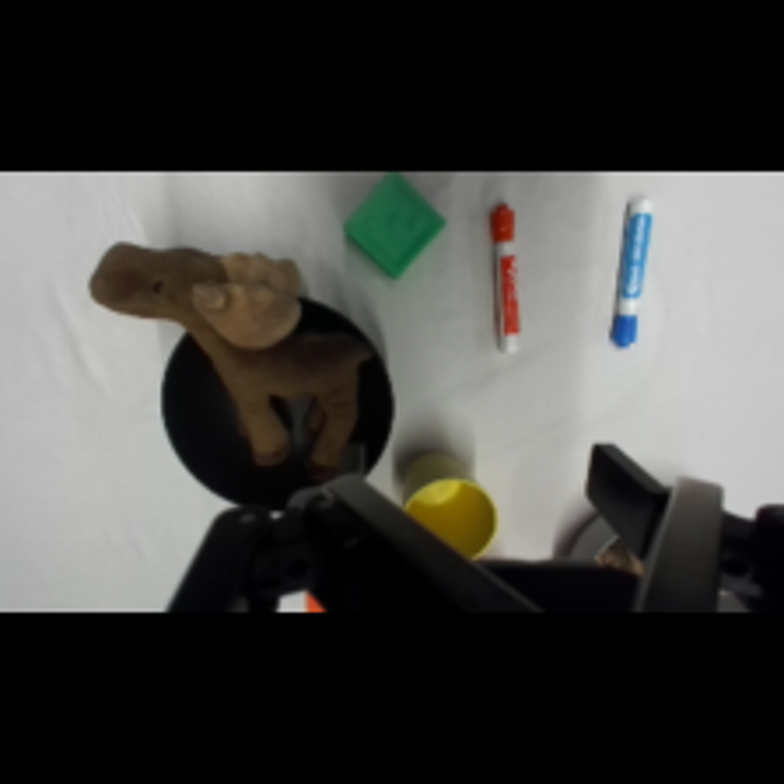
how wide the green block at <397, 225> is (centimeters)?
Close to 5.3 cm.

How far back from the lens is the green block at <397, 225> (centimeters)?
Depth: 31.7 cm.

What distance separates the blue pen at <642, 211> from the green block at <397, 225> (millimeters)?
That's roughly 224 mm.

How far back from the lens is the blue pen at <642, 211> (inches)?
Close to 14.6 in.

